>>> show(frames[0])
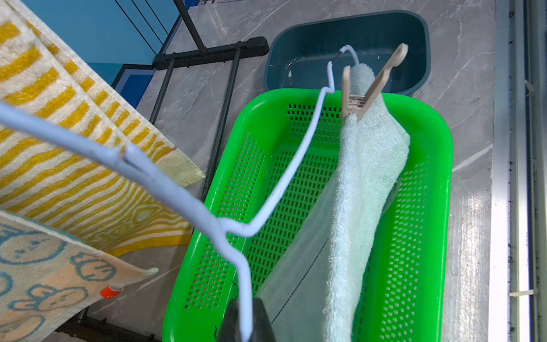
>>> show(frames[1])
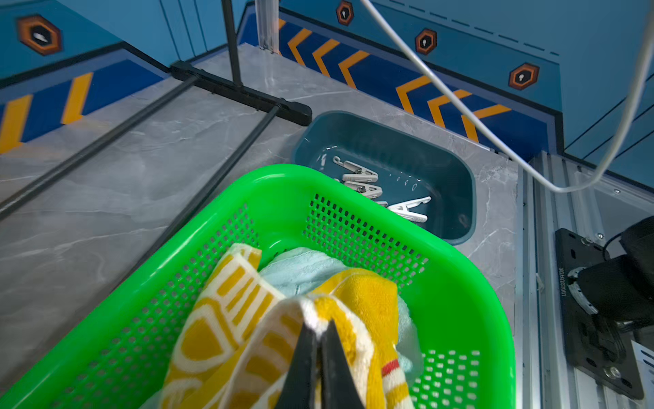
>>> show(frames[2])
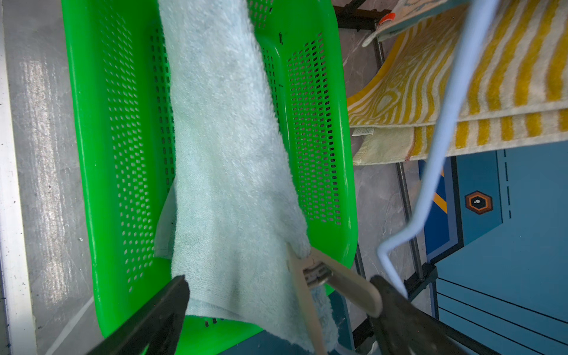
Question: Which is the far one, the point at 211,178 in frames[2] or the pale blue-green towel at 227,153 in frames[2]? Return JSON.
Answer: {"estimate": "point at 211,178 in frames[2]"}

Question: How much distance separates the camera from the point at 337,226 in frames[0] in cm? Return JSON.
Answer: {"estimate_cm": 17.2}

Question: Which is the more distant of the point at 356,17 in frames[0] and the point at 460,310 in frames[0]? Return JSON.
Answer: {"estimate": "point at 356,17 in frames[0]"}

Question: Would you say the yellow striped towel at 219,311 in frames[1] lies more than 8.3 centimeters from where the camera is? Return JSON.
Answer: {"estimate": true}

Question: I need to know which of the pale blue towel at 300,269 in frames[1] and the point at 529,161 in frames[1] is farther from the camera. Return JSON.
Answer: {"estimate": "point at 529,161 in frames[1]"}

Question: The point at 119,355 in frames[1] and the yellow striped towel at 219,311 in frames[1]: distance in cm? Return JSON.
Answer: {"estimate_cm": 6.8}

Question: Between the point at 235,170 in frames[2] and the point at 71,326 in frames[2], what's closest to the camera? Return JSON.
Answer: {"estimate": "point at 235,170 in frames[2]"}

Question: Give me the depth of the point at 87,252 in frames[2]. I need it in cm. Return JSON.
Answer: {"estimate_cm": 21.2}

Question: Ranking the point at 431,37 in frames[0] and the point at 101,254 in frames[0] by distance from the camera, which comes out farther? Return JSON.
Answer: {"estimate": "point at 431,37 in frames[0]"}

